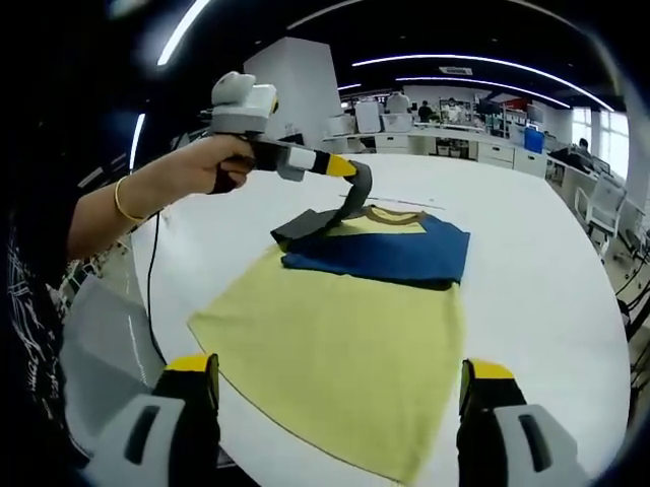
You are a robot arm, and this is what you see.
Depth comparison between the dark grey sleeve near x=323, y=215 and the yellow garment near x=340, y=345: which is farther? The dark grey sleeve
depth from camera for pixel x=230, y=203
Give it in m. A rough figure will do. Approx. 0.79 m
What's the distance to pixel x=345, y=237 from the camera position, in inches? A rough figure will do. Approx. 15 in
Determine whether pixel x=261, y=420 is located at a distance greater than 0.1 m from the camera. Yes
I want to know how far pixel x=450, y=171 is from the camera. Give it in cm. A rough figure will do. Approx. 66 cm
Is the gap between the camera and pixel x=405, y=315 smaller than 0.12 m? No
